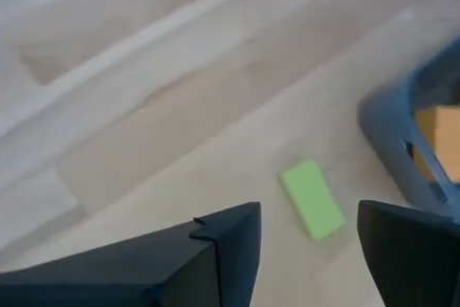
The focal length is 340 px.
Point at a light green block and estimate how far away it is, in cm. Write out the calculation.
Position in the image: (313, 199)
Opposite edges: (295, 165), (329, 234)
Apparent span = √((329 - 295)² + (234 - 165)²) = 77 px
Actual span ≈ 6.2 cm
Distance = focal length × actual span / apparent span = 340 × 6.2 / 77 = 27.4 cm
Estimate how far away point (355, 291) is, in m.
0.293
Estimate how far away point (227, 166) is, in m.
0.265
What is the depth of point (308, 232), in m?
0.271
